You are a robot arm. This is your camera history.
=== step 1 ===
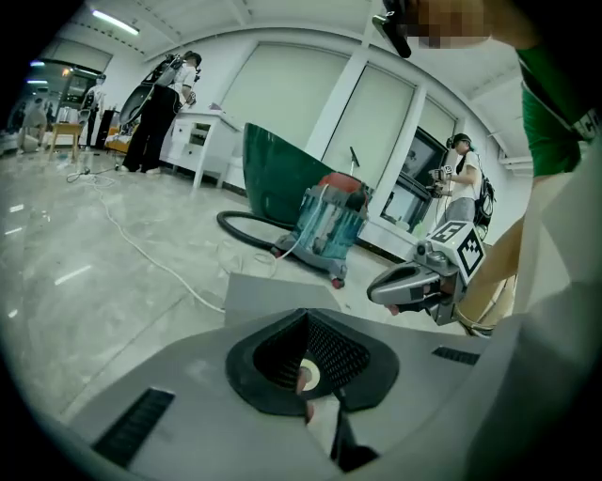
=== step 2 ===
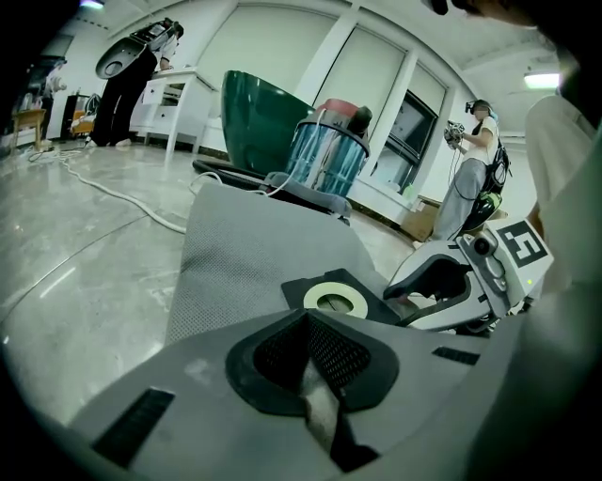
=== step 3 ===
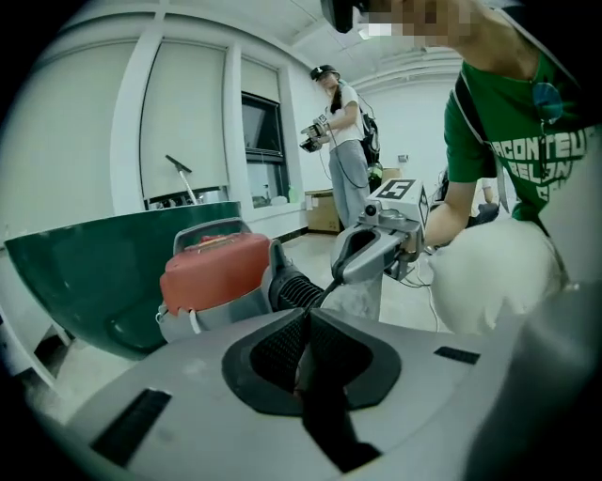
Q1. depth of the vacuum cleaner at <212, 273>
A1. 6.0 inches.

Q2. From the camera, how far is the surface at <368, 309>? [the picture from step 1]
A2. 20.4 inches.

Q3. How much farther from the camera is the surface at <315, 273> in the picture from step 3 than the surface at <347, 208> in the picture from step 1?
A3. 15.5 inches.

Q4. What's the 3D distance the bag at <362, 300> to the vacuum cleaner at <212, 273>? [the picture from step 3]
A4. 7.2 inches.

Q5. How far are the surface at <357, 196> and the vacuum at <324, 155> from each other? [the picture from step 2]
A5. 49.3 inches.

